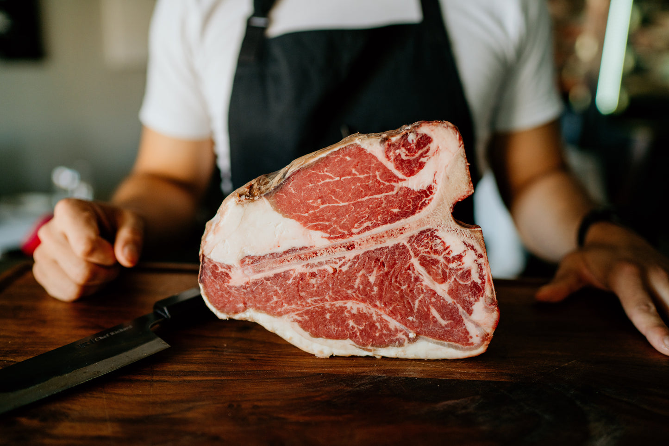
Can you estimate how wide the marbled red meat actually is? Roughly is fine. About 21cm.
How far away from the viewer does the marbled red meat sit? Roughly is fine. About 42cm.
